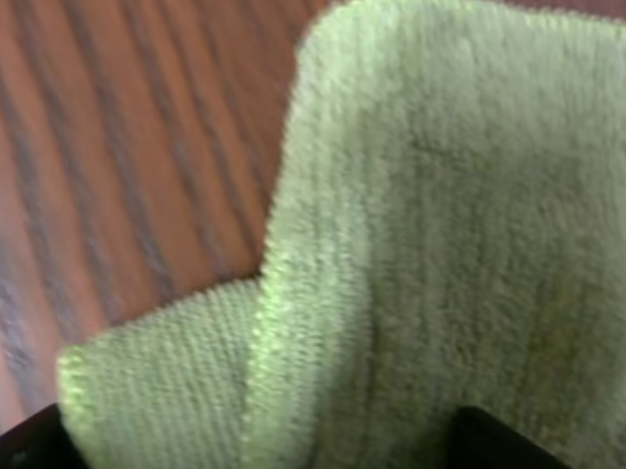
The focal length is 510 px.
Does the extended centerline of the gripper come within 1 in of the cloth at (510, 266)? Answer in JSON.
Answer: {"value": false}
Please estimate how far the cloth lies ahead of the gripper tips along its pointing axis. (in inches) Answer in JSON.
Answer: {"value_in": 0.7}
